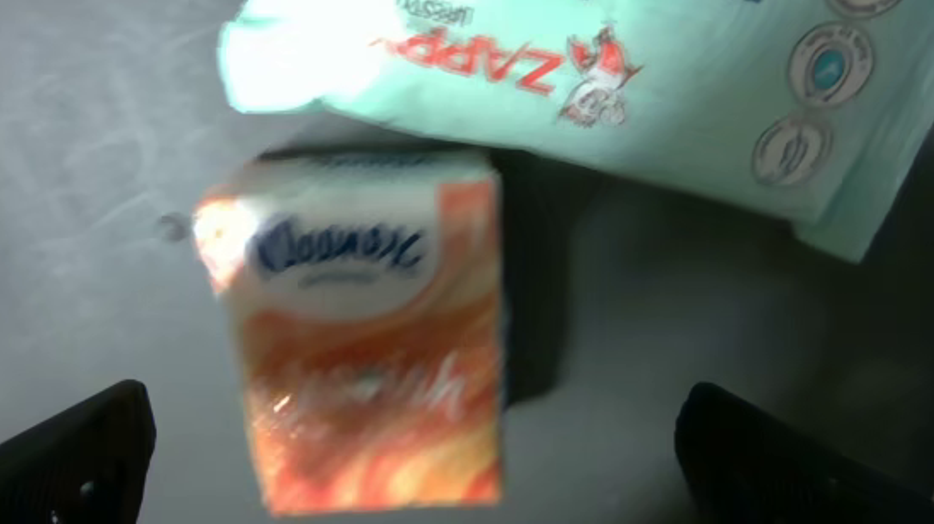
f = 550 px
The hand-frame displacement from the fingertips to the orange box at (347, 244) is 0.01 m left, 0.03 m up and 0.01 m forward.
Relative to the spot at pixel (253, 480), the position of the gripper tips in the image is higher.
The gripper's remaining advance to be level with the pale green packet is 0.03 m.
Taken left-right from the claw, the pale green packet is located 0.05 m right.
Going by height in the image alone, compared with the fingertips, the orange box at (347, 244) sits higher.
